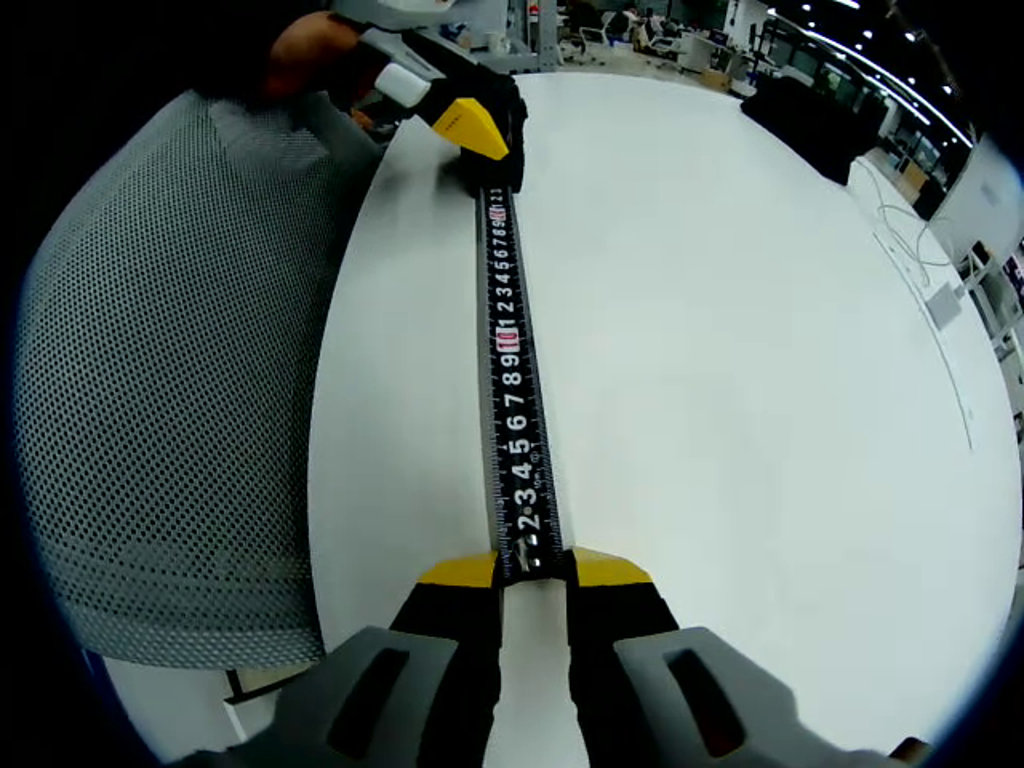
Does a 0.98 cm opening suffice to grasp the black tape measure at (524,503) across its width? No
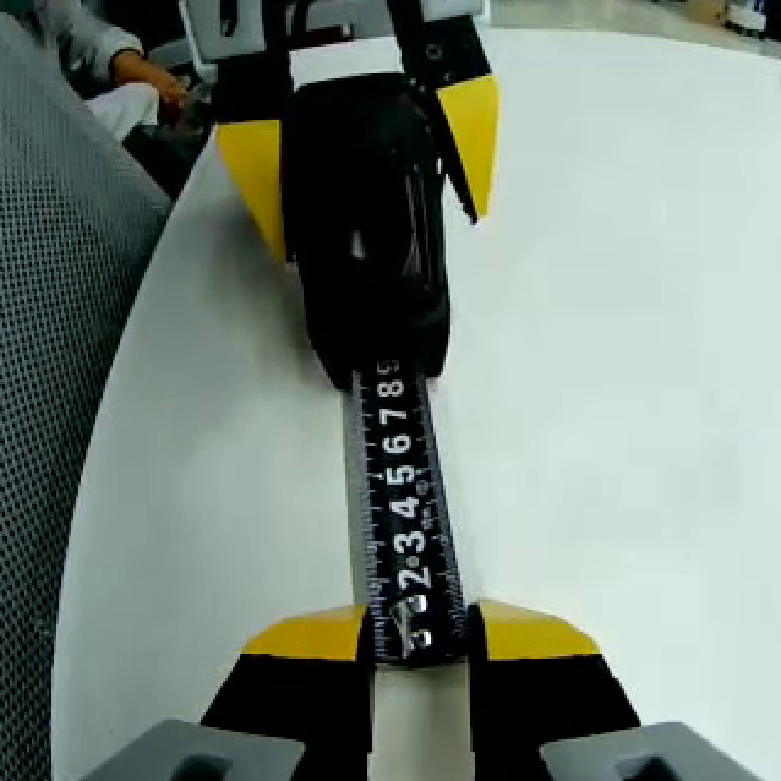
Does a 0.9 cm opening suffice to grasp the tape measure at (405,532) across its width? No
